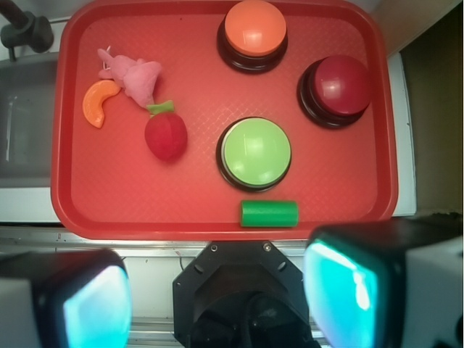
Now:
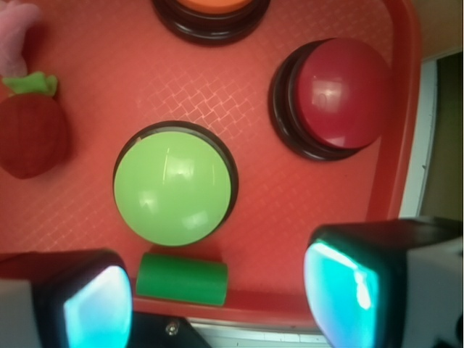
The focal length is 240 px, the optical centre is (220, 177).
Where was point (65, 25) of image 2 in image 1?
[173, 74]
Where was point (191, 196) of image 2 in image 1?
[268, 152]
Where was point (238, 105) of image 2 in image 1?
[281, 104]
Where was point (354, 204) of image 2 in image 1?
[366, 153]
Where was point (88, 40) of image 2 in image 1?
[189, 81]
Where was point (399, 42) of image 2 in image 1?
[369, 50]
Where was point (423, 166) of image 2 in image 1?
[407, 123]
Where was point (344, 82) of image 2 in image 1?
[340, 79]
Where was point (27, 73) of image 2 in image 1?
[154, 104]
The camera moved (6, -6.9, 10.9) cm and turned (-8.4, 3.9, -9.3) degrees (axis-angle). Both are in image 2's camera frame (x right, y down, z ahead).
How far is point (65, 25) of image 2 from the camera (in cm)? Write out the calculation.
Match in image 1: (173, 74)
Lens distortion: too large to triangulate
Depth ~ 15.9 cm
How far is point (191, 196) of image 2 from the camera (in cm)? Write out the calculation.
Match in image 1: (268, 152)
Lens distortion: small
Without the rotation = (268, 152) rotated by (8.4, -3.9, 9.3) degrees = (259, 123)
Parallax in y = 123 - 196 = -73 px
Pixels from centre = 123 - 177 = -54 px
Depth = (focal length * move down - pixels from centre * move ahead) / parallax = (240 * (-6.9) - (-54) * 10.9) / (-73) = (-1656 - (-588.6)) / (-73) = -1067.4 / (-73) = 14.6 cm
